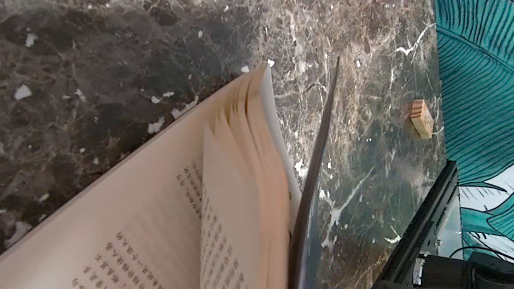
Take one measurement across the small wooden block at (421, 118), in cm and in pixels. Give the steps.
Actual size ≈ 6.1 cm
Endpoints: (414, 100), (429, 138)
Size in pixels = √((429 - 414)² + (138 - 100)²) = 41 px
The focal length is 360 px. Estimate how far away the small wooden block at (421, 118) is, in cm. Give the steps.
Depth = focal length · actual size / size in pixels = 360 · 6.1 / 41 = 53.6 cm
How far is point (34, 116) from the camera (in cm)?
14.3
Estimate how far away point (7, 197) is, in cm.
13.7
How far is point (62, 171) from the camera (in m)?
0.152
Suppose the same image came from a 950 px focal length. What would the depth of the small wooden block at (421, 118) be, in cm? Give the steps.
Depth = focal length · actual size / size in pixels = 950 · 6.1 / 41 = 141.3 cm
